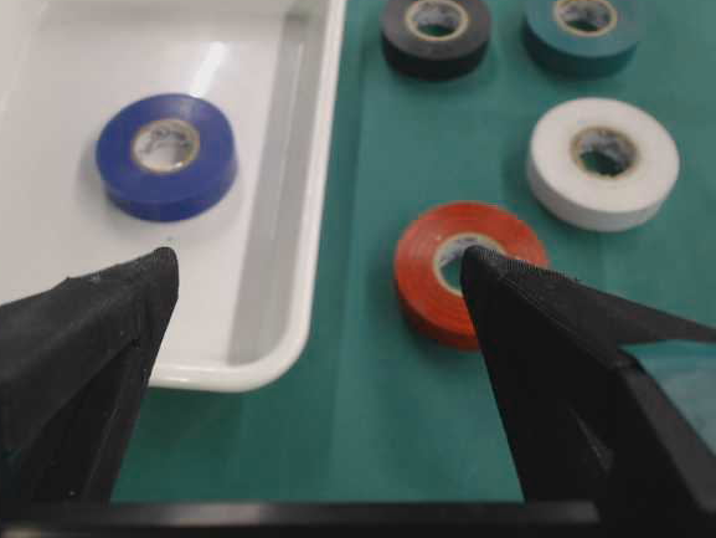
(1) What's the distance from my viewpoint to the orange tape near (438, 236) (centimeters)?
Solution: About 39.3 centimeters.
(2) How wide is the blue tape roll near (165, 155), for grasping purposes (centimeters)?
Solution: About 7.2 centimeters.
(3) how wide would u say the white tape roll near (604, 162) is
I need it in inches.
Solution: About 3.0 inches.
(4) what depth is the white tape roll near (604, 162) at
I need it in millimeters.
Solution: About 436 millimeters.
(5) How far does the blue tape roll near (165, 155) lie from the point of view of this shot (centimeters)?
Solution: About 43.0 centimeters.
